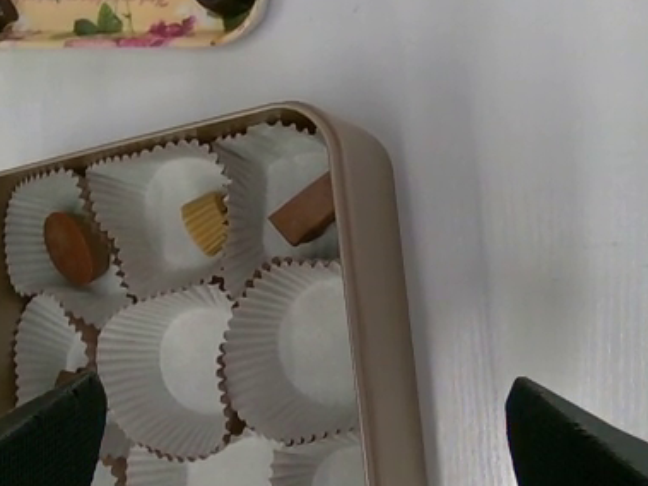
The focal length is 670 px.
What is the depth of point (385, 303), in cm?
24.4
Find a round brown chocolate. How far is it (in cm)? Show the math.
Pixel: (77, 245)
Edges: (49, 215), (98, 277)
Apparent size = sqrt((98 - 49)^2 + (277 - 215)^2) = 79 px
Physical size: about 3.7 cm
Depth = focal length * physical size / apparent size = 670 * 3.7 / 79 = 31.4 cm
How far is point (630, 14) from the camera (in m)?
0.228
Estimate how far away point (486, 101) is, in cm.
24.9
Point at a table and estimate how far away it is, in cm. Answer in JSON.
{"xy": [621, 161], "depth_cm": 23.3}
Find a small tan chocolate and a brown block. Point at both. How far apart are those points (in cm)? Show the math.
Small tan chocolate: pixel (206, 219), depth: about 28.2 cm
Brown block: pixel (301, 213), depth: about 25.9 cm
Offset in the image plane: about 4.1 cm
Depth offset = 28.2 - 25.9 = 2.3 cm
Distance = sqrt(offset in the image plane^2 + depth offset^2) = sqrt(4.1^2 + 2.3^2) = 4.7 cm
